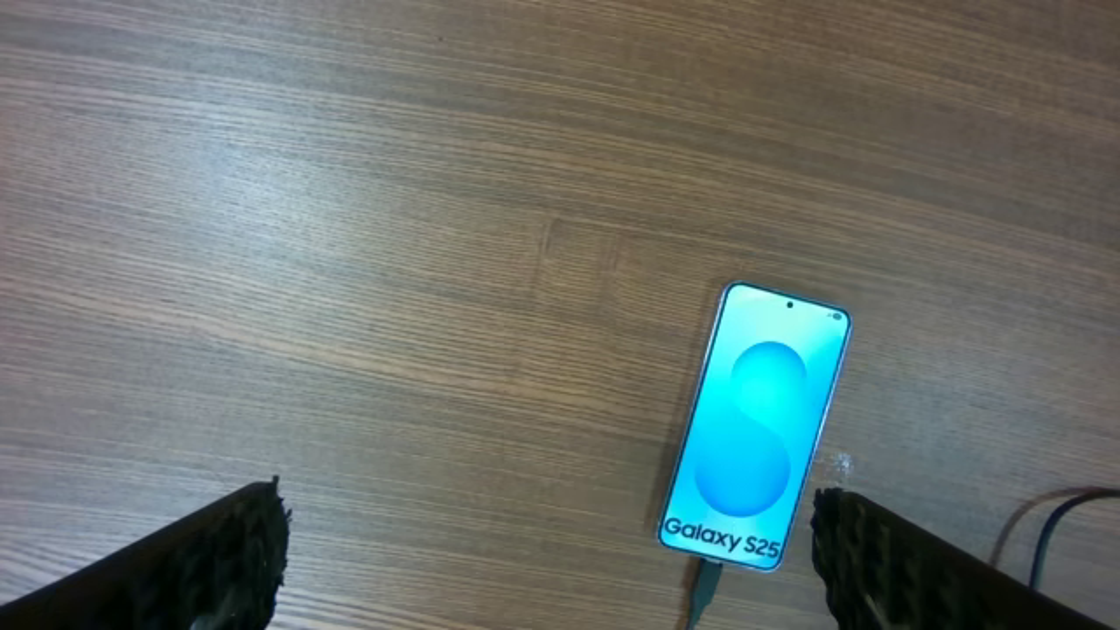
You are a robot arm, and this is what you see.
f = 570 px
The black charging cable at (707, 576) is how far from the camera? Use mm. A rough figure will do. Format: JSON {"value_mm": 310}
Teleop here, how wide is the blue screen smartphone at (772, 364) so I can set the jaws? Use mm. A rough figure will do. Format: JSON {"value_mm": 70}
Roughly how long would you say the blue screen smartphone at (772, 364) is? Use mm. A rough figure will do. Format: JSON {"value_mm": 146}
